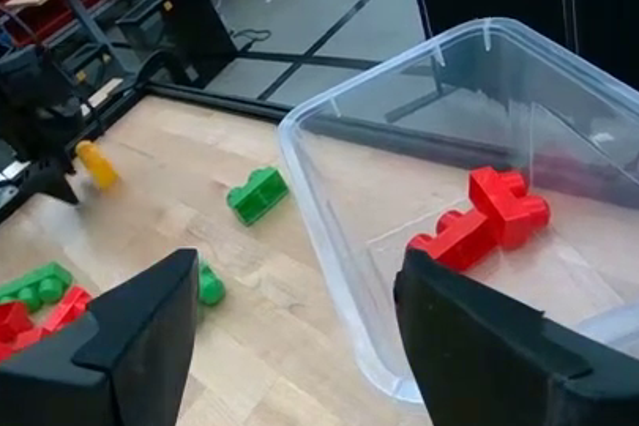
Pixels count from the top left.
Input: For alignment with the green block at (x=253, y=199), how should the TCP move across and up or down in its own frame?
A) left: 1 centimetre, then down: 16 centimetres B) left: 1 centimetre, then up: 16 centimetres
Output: A)
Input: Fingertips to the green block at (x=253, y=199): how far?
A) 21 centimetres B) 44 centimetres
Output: B)
